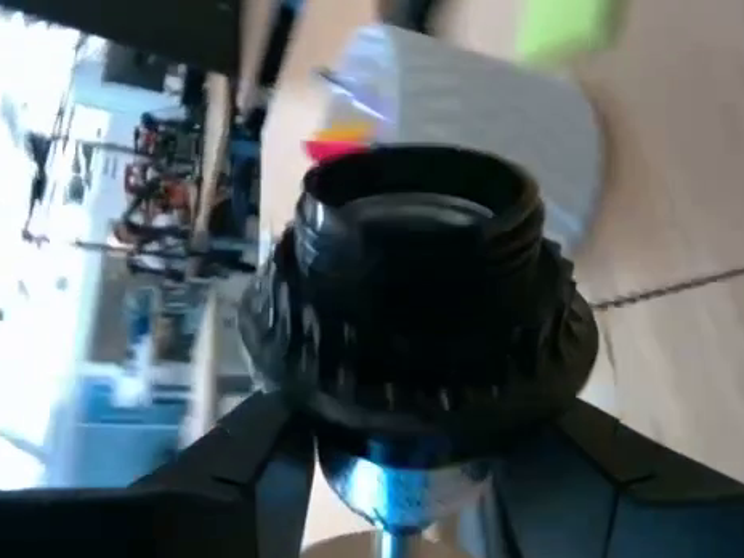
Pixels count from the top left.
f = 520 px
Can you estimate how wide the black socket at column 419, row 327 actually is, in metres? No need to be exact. approximately 0.05 metres
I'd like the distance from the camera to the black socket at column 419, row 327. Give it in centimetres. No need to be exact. approximately 7 centimetres
